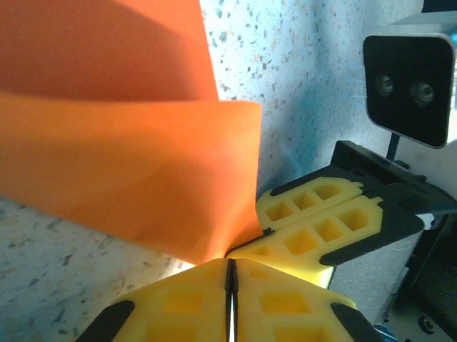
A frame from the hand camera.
Query: you're the gripper. is the orange paper seen at (128, 179) less than 3 centimetres from your fingertips?
Result: no
